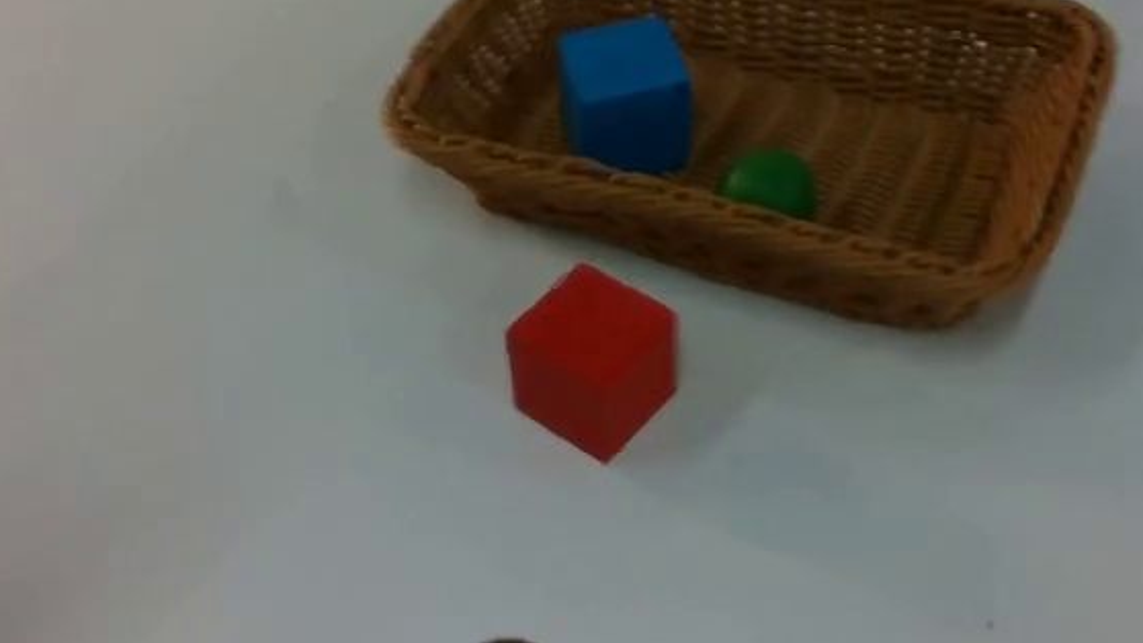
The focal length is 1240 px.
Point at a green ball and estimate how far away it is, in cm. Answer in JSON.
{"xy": [771, 179], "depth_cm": 52.2}
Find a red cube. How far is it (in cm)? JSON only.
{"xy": [593, 353], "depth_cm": 46.5}
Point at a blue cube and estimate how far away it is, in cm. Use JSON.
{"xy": [625, 78], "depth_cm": 54.2}
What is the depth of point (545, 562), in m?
0.462
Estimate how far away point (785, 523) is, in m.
0.469
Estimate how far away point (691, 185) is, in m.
0.578
